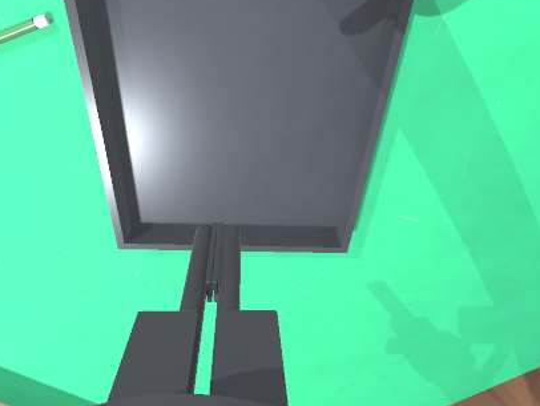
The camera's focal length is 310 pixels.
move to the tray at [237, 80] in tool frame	7 mm to the right, 32 mm up and 161 mm forward
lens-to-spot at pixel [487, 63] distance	258 mm
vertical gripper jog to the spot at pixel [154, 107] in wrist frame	11 mm up
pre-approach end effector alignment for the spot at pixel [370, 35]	111 mm to the right and 66 mm up
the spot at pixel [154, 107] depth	267 mm
